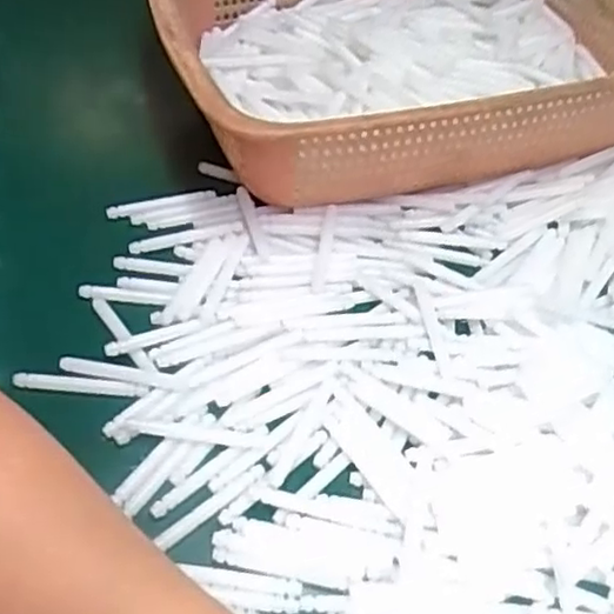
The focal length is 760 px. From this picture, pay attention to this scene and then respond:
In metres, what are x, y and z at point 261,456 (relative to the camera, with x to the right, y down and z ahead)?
(-0.019, 0.064, 0.327)

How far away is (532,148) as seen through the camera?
412 millimetres

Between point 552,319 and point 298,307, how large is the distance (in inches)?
4.88

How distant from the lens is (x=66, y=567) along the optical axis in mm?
238

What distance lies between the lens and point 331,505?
1.033ft

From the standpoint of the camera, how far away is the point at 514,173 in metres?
0.425

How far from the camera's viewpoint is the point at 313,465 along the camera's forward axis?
326 millimetres

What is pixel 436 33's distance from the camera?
45.8 cm

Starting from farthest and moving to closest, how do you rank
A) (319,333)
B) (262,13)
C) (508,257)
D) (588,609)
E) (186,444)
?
1. (262,13)
2. (508,257)
3. (319,333)
4. (186,444)
5. (588,609)

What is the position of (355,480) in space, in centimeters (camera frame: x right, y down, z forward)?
(2.1, 7.3, 32.3)

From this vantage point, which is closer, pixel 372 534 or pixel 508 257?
pixel 372 534

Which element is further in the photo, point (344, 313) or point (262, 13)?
point (262, 13)

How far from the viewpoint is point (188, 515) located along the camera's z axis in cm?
31.0

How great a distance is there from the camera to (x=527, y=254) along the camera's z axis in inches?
15.77

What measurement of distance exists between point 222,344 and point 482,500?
0.446 feet

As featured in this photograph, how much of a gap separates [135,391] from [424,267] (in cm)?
15.8

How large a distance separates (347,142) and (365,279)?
70mm

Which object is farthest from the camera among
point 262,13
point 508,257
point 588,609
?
point 262,13

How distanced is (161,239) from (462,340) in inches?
6.44

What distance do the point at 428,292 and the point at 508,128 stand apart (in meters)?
0.096

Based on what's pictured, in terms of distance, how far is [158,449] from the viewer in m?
0.325

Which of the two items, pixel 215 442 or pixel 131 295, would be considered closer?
pixel 215 442

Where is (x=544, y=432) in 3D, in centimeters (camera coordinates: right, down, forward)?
(10.2, 5.4, 32.5)
